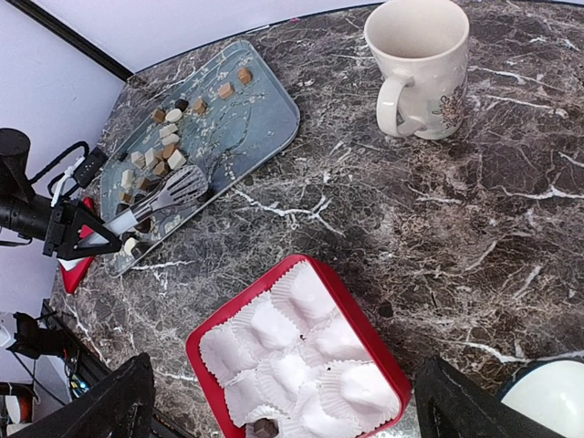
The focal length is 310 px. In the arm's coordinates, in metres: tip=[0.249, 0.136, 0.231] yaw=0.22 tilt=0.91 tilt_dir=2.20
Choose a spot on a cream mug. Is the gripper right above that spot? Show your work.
Cream mug: pixel (416, 38)
Going straight down, the gripper lands at: (390, 343)
Gap right in the picture ≈ 0.086 m
Gap up in the picture ≈ 0.274 m
Picture right, in the arm's axes = (cos(yaw), sin(yaw)) = (cos(0.22), sin(0.22)) = (0.976, 0.218)
Picture up, in the arm's axes = (-sin(yaw), cos(yaw)) = (-0.218, 0.976)
Move = gap right × picture right + gap up × picture up = 0.086 × (0.976, 0.218) + 0.274 × (-0.218, 0.976) = (0.024, 0.286) m
Target = tip + move = (0.249, 0.136) + (0.024, 0.286) = (0.273, 0.422) m
Distance to move = √(0.024² + 0.286²) = 0.287 m
Lined up (within 0.02 m)? 0.287 ≥ 0.02, so no
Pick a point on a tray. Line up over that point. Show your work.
Tray: pixel (242, 130)
Going straight down, the gripper lands at: (390, 343)
Gap right in the picture ≈ -0.183 m
Gap up in the picture ≈ 0.306 m
Picture right, in the arm's axes = (cos(yaw), sin(yaw)) = (cos(0.22), sin(0.22)) = (0.976, 0.218)
Picture up, in the arm's axes = (-sin(yaw), cos(yaw)) = (-0.218, 0.976)
Move = gap right × picture right + gap up × picture up = -0.183 × (0.976, 0.218) + 0.306 × (-0.218, 0.976) = (-0.245, 0.259) m
Target = tip + move = (0.249, 0.136) + (-0.245, 0.259) = (0.004, 0.395) m
Distance to move = √((-0.245)² + 0.259²) = 0.357 m
Lined up to begin with (within 0.02 m)? 0.357 ≥ 0.02, so no
